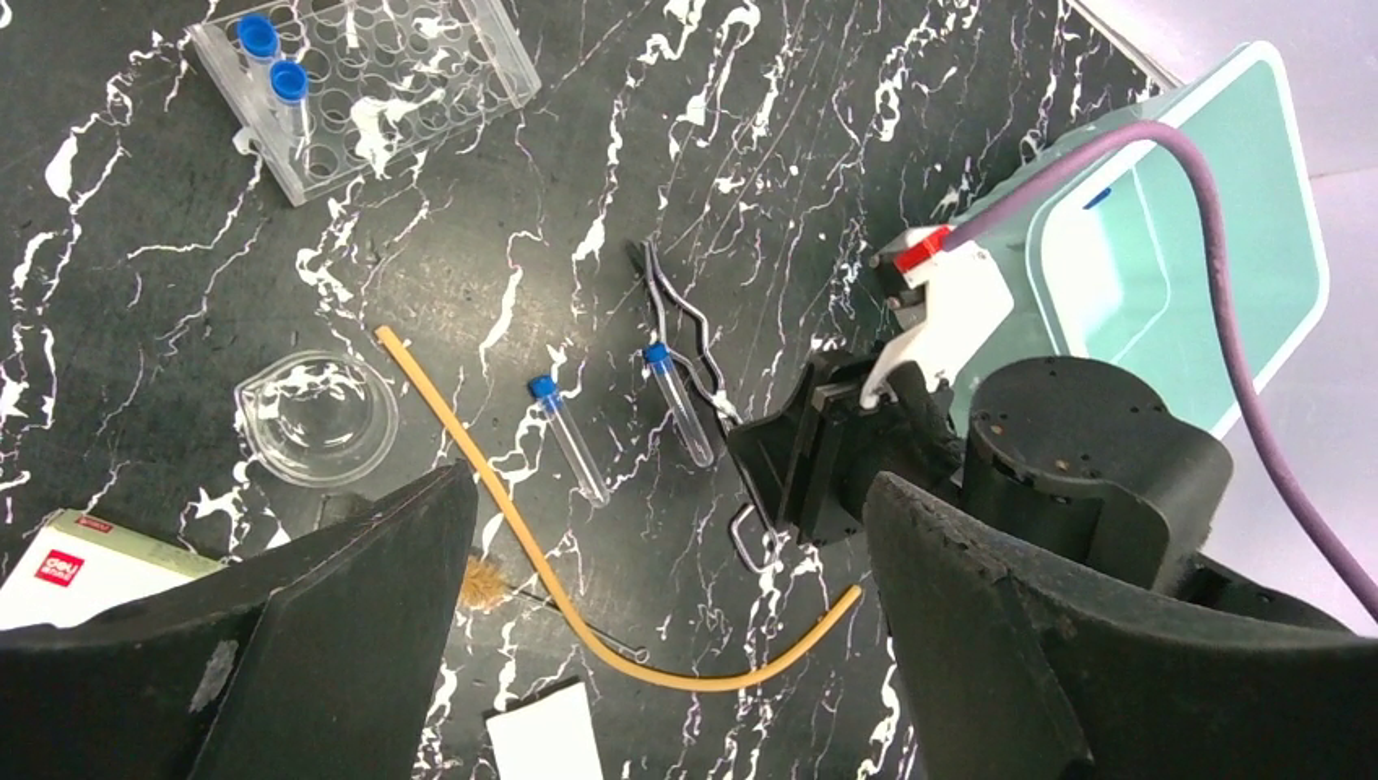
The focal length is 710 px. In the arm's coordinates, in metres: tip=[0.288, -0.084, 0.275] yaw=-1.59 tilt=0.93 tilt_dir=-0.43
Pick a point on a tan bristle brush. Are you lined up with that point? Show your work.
Tan bristle brush: pixel (485, 589)
Where the gripper would land if lowered straight down: (445, 409)
Error right in the picture: about 0.019 m
Error up in the picture: about -0.100 m
Picture right, in the arm's axes = (cos(yaw), sin(yaw)) = (cos(-1.59), sin(-1.59)) = (-0.019, -1.000)
Picture up, in the arm's axes = (-sin(yaw), cos(yaw)) = (1.000, -0.019)
Move = error right * picture right + error up * picture up = 0.019 * (-0.019, -1.000) + (-0.100) * (1.000, -0.019) = (-0.100, -0.017) m
Target = tip + move = (0.288, -0.084) + (-0.100, -0.017) = (0.188, -0.101) m
Length of the move = sqrt((-0.100)^2 + (-0.017)^2) = 0.101 m
Lined up (within 0.02 m)? 0.101 >= 0.02, so no
